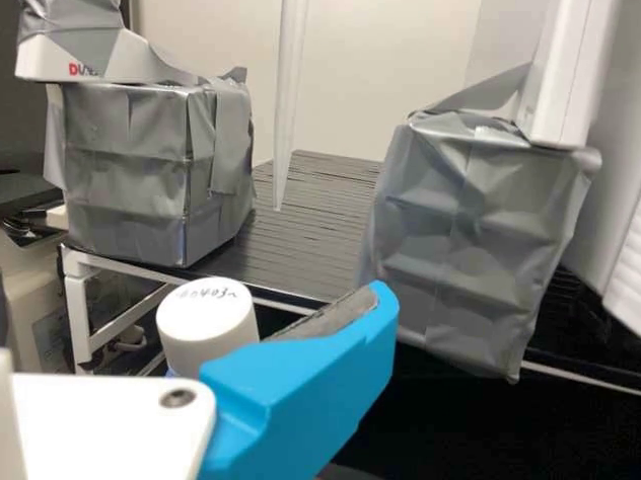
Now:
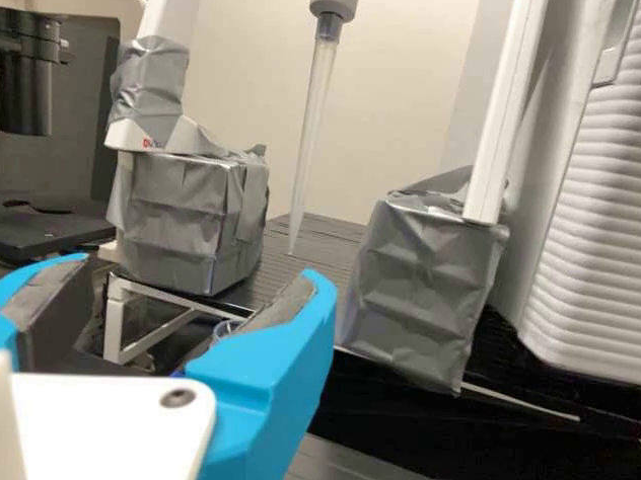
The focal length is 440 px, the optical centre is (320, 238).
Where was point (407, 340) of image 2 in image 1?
[445, 317]
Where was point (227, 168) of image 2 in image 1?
[185, 96]
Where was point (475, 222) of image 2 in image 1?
[550, 145]
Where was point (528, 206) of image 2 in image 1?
[611, 118]
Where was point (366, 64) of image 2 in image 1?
out of view
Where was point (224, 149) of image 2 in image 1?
[191, 74]
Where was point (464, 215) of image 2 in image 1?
[532, 136]
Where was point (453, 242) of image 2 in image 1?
[513, 178]
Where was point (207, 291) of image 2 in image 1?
[180, 261]
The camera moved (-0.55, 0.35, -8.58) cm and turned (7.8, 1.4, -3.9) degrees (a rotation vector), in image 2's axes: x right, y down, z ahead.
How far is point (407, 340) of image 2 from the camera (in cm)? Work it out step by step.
Match in image 1: (445, 317)
Lens distortion: small
Corrected for the turn = (445, 317) rotated by (-7.8, -1.4, 3.9) degrees = (430, 388)
Disparity in y = 388 - 340 = 48 px
Pixels from centre = 388 - 238 = 150 px
Depth = (focal length * move down - pixels from centre * move ahead) / disparity = (440 * 0.35 - 150 * (-8.58)) / 48 = (154 - (-1287)) / 48 = 1441 / 48 = 30.0 cm
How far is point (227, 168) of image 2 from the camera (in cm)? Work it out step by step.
Match in image 1: (185, 96)
Lens distortion: small
Corrected for the turn = (185, 96) rotated by (-7.8, -1.4, 3.9) degrees = (186, 150)
Disparity in x = 186 - 227 = -41 px
Pixels from centre = 186 - 320 = -134 px
Depth = (focal length * move right - pixels from centre * move ahead) / disparity = (440 * (-0.55) - (-134) * (-8.58)) / (-41) = (-242 - 1149.72) / (-41) = -1391.72 / (-41) = 33.9 cm
